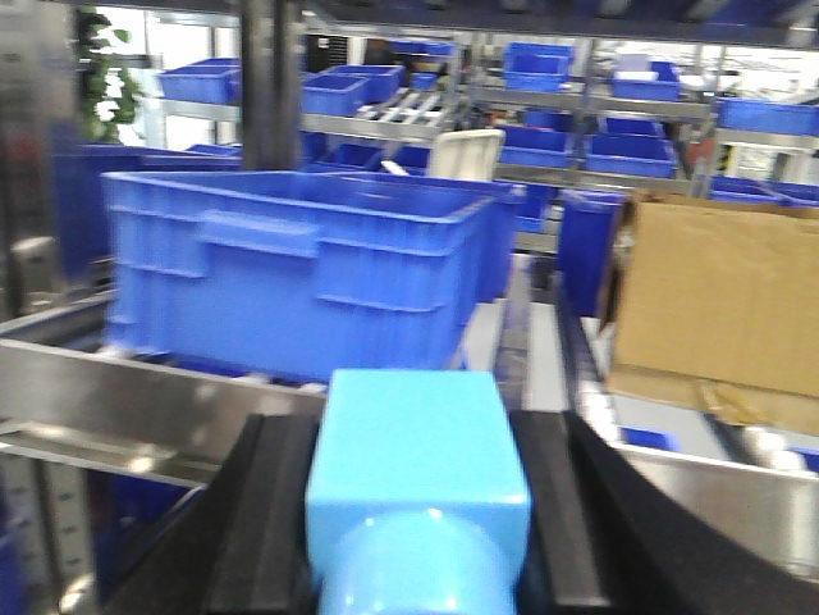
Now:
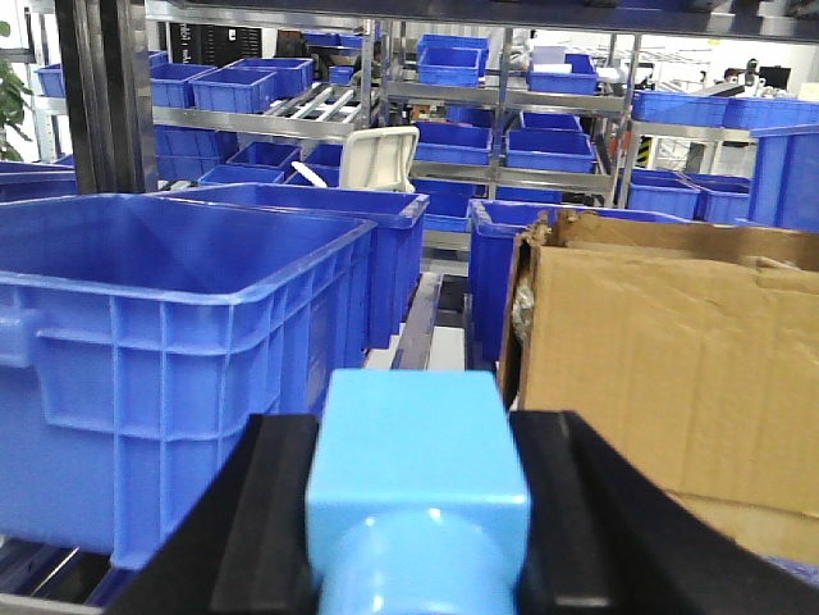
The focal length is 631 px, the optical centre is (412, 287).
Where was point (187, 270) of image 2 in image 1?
hidden
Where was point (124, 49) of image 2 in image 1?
[286, 57]
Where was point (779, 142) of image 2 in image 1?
out of view
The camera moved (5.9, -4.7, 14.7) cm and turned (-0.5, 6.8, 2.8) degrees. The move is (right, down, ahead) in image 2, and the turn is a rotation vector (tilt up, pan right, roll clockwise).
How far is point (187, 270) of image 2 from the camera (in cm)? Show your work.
In image 1: hidden, so can't triangulate
Depth by eye ~ 74.1 cm
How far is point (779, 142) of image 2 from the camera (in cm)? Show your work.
In image 1: out of view, so can't triangulate
Depth by eye ~ 100.8 cm
